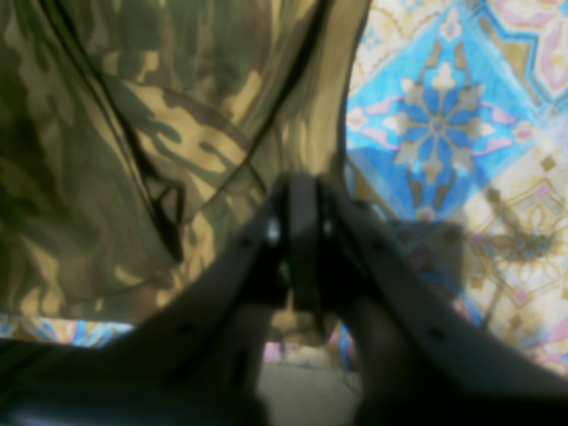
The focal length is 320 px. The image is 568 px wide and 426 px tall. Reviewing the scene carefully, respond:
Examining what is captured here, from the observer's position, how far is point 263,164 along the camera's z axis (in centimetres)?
18.3

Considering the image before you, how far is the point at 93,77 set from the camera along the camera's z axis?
0.178 m

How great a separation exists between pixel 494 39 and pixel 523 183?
0.269 feet

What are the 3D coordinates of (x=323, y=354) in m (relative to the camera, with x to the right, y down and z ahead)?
(0.022, 0.079, 0.180)

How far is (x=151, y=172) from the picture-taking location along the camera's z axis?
182mm

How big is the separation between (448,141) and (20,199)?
226 millimetres

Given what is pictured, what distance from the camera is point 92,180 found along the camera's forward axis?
177mm

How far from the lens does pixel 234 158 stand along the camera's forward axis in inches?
7.09

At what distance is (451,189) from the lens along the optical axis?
180mm

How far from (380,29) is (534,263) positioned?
0.161 metres

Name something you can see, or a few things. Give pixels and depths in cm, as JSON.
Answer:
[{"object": "T-shirt", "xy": [78, 148], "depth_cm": 17.7}]

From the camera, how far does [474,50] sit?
170 mm

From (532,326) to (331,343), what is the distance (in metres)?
0.123

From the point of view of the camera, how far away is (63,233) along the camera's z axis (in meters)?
0.177

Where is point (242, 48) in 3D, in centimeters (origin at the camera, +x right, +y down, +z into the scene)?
(-2.1, -8.6, 17.1)
